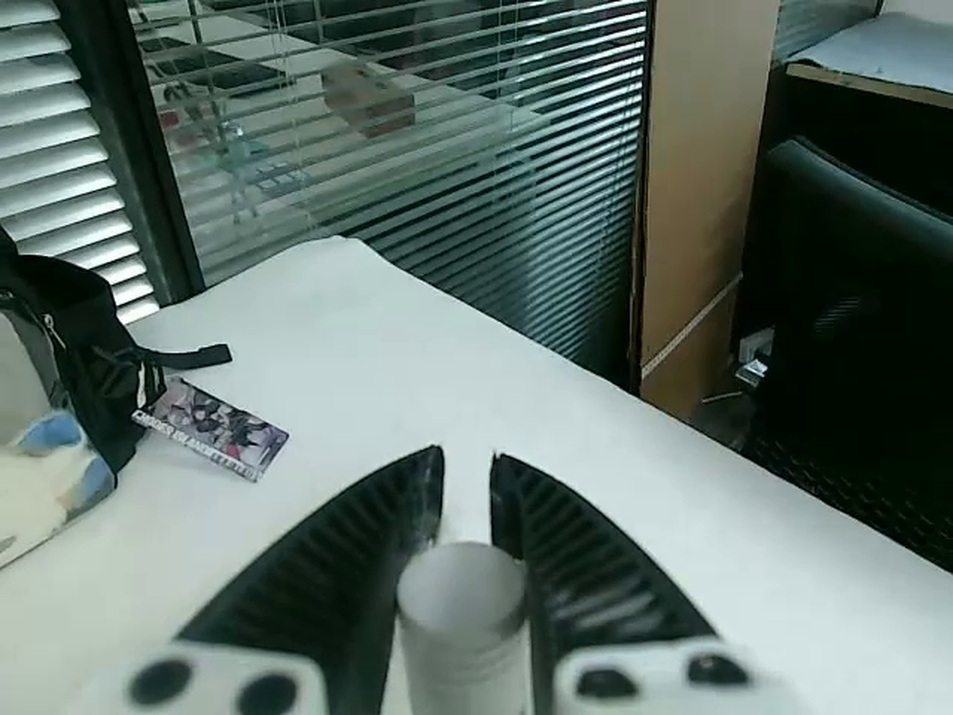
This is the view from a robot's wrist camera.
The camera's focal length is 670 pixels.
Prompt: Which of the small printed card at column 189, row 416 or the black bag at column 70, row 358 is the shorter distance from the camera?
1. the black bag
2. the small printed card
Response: 1

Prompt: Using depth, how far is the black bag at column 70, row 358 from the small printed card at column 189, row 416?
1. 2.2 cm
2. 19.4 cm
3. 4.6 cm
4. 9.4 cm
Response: 4

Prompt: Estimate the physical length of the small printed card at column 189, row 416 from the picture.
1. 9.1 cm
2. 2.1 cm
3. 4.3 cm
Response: 1

